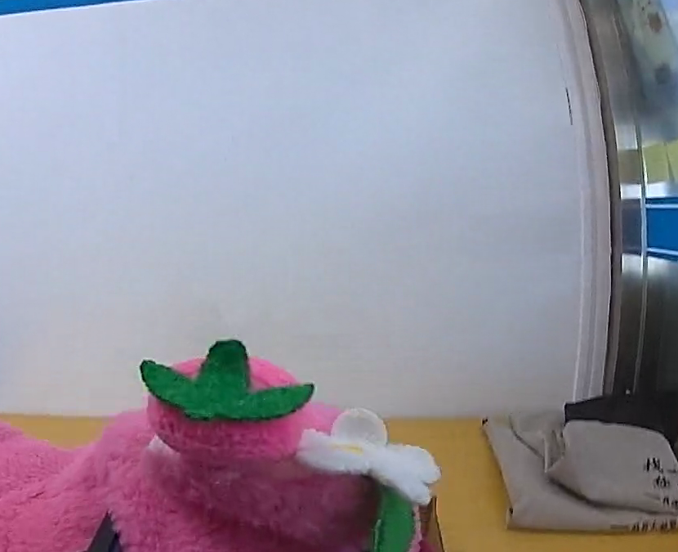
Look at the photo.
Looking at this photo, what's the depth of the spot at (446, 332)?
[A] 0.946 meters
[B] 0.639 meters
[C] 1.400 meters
A
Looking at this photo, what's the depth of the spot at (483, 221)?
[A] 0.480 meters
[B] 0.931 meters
B
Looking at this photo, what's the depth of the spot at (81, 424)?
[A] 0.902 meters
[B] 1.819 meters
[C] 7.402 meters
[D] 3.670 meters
A
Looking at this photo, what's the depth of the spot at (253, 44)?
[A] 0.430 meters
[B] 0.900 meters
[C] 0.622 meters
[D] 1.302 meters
B
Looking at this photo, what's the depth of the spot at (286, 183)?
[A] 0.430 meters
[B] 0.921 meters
B
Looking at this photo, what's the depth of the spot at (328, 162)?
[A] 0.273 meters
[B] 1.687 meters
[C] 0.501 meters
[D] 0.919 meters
D
